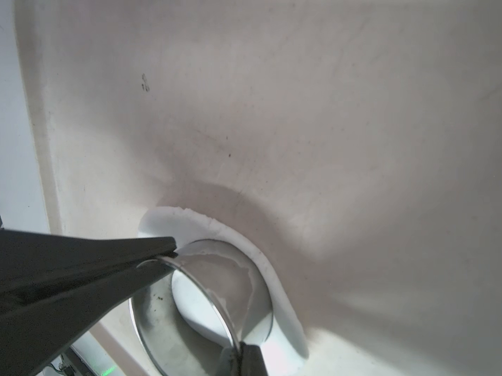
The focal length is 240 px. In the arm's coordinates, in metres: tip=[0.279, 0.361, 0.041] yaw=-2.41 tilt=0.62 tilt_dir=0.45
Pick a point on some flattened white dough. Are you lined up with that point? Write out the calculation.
Flattened white dough: pixel (279, 299)
Spot straight below the gripper: (248, 329)
Error right in the picture ≈ 0.009 m
Error up in the picture ≈ 0.011 m
Picture right, in the arm's axes = (cos(yaw), sin(yaw)) = (cos(-2.41), sin(-2.41)) = (-0.744, -0.668)
Picture up, in the arm's axes = (-sin(yaw), cos(yaw)) = (0.668, -0.744)
Move = error right × picture right + error up × picture up = 0.009 × (-0.744, -0.668) + 0.011 × (0.668, -0.744) = (0.001, -0.014) m
Target = tip + move = (0.279, 0.361) + (0.001, -0.014) = (0.280, 0.347) m
Length of the move = √(0.001² + (-0.014)²) = 0.014 m
Lined up (within 0.02 m)? 0.014 < 0.02, so yes
